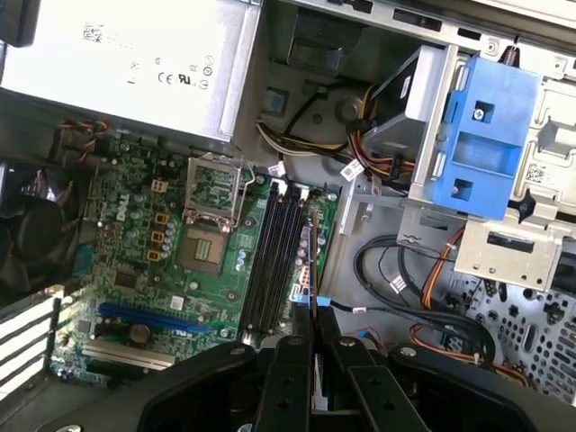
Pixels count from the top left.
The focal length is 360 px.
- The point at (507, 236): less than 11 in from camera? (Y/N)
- Y
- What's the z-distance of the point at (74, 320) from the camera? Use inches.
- Around 13.8 in.
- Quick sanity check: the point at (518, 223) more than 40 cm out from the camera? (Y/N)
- N
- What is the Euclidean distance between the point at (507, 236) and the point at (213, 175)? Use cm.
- Somewhere around 24.6 cm.
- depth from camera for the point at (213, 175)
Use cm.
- It's roughly 34.0 cm from the lens.
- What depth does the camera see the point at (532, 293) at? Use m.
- Estimated at 0.275 m.
